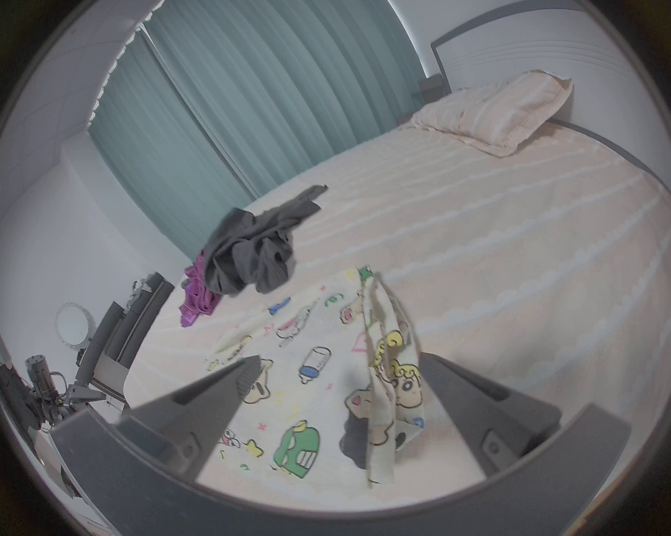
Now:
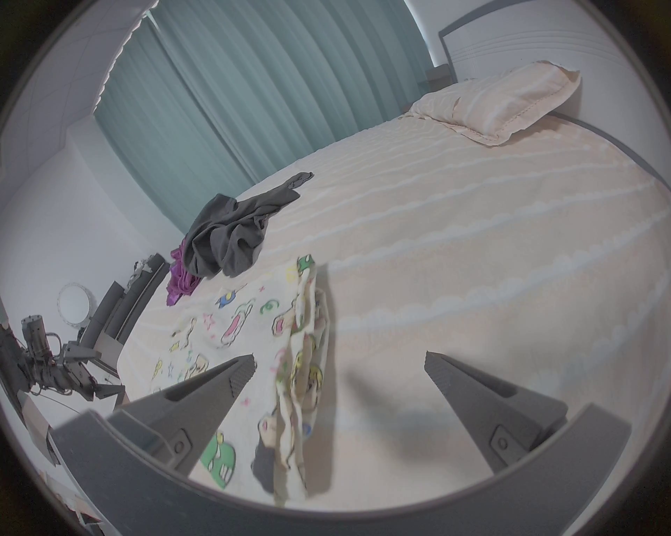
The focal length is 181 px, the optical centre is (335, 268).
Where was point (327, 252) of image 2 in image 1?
[380, 261]
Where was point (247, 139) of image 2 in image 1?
[247, 154]
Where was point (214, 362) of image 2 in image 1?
[294, 387]
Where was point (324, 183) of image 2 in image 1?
[345, 195]
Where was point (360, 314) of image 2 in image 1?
[437, 315]
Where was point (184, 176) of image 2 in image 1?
[182, 193]
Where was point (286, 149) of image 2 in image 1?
[286, 164]
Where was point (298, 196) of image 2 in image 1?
[318, 208]
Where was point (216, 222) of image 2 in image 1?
[238, 236]
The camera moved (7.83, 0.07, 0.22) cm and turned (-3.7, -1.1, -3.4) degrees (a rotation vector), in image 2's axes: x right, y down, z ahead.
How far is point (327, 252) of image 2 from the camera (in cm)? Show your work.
Match in image 1: (380, 261)
Lens distortion: small
Without the rotation = (380, 261) rotated by (3.7, 1.1, 3.4) degrees = (385, 252)
Shift in x = 385 - 327 = 58 px
Pixels from centre = 385 - 335 = 50 px
Depth = (focal length * move right - pixels from centre * move ahead) / shift = (181 * 7.83 - 50 * 0.22) / 58 = (1417.23 - 11) / 58 = 1406.23 / 58 = 24.2 cm
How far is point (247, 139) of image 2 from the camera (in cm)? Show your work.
Match in image 1: (247, 154)
Lens distortion: too large to triangulate
Depth by eye ≈ 125.1 cm
